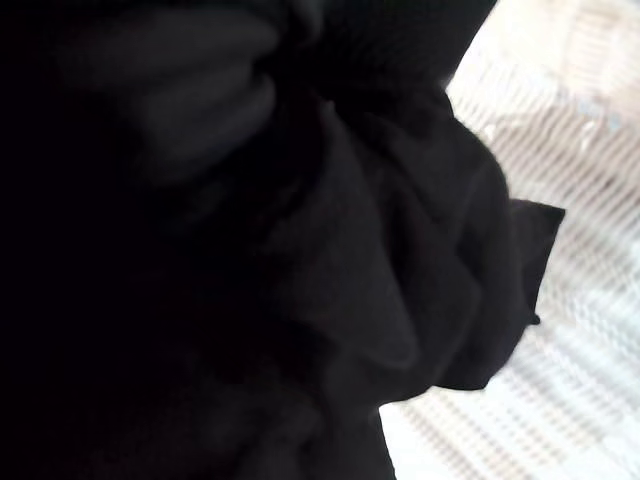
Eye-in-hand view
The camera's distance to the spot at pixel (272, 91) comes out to 7.1 centimetres.
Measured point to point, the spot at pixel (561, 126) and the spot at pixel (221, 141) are 20.4 centimetres apart.
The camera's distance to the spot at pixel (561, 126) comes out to 17.8 centimetres.
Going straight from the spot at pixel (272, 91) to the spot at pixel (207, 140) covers 2.0 centimetres.
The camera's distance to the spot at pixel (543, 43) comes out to 14.3 centimetres.
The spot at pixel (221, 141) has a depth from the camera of 6.5 centimetres.
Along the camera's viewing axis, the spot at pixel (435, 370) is 8.6 centimetres out.
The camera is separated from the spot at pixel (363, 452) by 7.9 centimetres.
